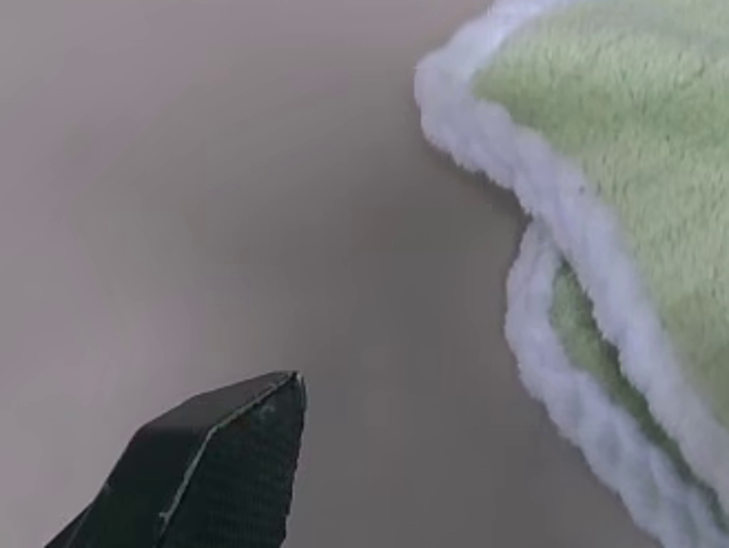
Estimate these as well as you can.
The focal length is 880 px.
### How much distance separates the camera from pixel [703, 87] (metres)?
It's 0.155m away.

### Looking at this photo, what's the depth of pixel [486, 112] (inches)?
That's 6.2in.

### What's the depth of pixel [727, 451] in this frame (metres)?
Roughly 0.122m.

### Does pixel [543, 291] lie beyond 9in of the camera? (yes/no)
No

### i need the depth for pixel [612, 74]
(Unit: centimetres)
Approximately 15.7cm.

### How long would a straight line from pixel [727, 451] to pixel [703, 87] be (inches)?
Roughly 2.7in.

